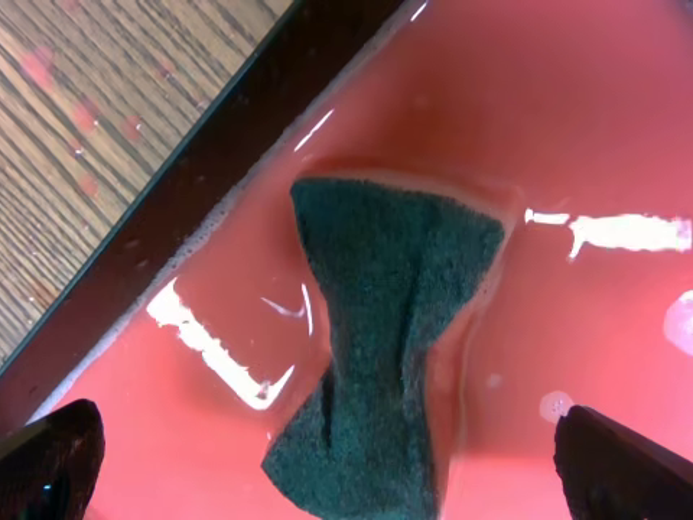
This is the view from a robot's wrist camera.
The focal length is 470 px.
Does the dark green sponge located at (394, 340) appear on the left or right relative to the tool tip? Right
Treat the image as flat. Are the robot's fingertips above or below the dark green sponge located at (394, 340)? Below
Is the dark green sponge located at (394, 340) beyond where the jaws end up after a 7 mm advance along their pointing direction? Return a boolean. True
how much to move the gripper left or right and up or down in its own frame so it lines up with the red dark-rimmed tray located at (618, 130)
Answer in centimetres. Right 6.9 cm, up 5.1 cm
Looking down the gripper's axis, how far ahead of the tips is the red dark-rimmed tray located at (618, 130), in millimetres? Approx. 43 mm
